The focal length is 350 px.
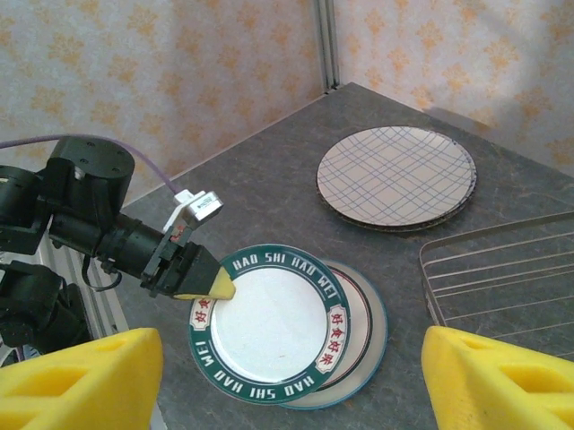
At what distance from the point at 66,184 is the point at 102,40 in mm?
429

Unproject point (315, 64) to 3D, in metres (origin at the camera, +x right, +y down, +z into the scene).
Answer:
(0.064, -0.383, 0.909)

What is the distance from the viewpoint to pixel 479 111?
0.647 m

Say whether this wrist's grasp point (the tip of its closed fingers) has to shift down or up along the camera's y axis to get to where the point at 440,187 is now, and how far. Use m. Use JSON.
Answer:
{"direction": "up", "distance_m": 0.075}

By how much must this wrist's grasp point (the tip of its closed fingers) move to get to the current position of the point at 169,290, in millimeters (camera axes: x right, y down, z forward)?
(-128, 48, 278)

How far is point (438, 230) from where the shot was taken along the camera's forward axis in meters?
0.541

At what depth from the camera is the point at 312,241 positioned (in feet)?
1.884

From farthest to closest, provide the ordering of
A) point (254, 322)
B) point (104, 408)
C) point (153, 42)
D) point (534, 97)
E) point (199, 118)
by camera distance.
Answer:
point (199, 118), point (153, 42), point (534, 97), point (254, 322), point (104, 408)

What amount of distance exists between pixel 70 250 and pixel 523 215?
2.607 feet

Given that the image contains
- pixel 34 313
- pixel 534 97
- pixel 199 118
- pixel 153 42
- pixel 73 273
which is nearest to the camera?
pixel 34 313

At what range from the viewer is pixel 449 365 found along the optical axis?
3.10 inches

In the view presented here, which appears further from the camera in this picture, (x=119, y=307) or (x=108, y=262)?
(x=119, y=307)

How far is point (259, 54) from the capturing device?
2.647 feet

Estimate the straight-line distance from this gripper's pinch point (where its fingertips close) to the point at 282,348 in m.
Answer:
0.312

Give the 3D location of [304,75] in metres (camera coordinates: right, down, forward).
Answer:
(0.036, -0.355, 0.910)

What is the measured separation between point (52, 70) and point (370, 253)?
0.623 metres

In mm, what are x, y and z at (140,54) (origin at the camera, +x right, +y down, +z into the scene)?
(-288, -303, 667)

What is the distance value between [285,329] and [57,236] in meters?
0.258

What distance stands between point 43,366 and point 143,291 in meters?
0.543

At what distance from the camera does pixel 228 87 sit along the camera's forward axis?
808mm

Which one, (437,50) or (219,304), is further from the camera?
(437,50)

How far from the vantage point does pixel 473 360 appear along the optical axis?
0.232 ft

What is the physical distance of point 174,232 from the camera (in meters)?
0.377

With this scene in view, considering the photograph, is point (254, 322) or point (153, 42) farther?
point (153, 42)

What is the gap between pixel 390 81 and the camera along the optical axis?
794 mm

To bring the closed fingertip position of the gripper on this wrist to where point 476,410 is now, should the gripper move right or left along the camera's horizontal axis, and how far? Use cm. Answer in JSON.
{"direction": "right", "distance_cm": 3.6}

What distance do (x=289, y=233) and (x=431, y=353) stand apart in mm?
507
